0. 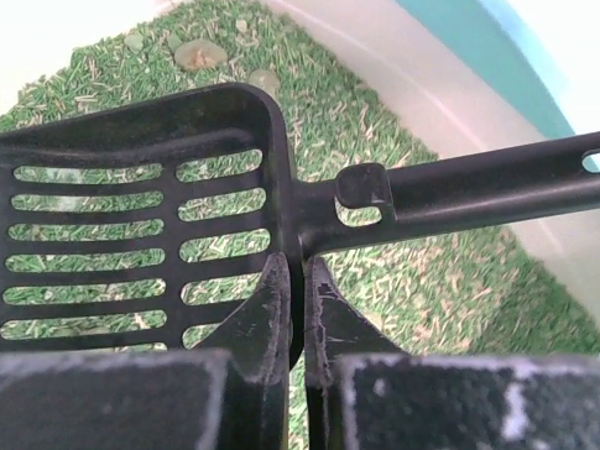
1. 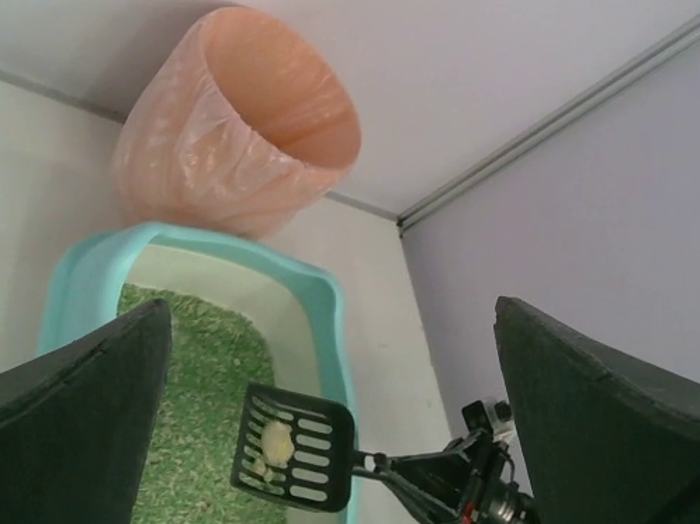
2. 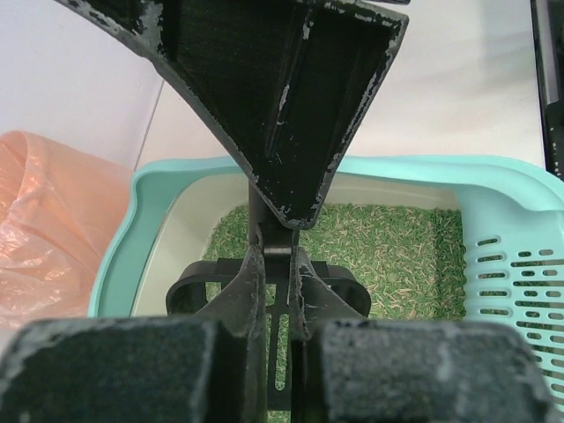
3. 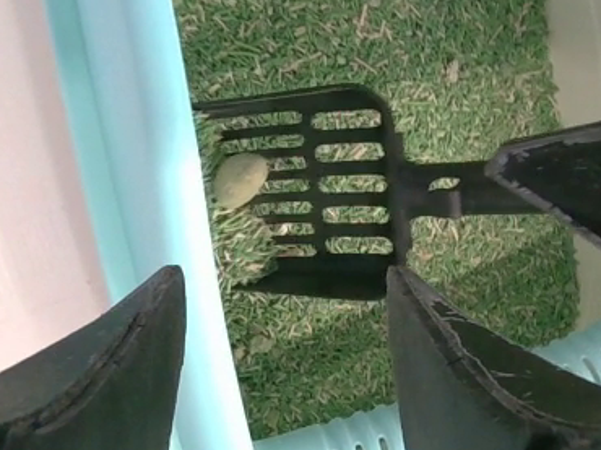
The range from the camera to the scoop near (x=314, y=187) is 12 in.
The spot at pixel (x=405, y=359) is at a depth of 5 in.
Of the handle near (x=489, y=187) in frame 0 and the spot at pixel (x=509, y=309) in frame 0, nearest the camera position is the handle near (x=489, y=187) in frame 0.
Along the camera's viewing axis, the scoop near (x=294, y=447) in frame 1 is 20 in out.
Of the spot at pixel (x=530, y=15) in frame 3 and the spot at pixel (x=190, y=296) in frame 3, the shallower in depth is the spot at pixel (x=190, y=296) in frame 3.
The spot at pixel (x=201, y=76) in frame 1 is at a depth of 21 in.
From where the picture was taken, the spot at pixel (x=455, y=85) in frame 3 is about 15 in away.
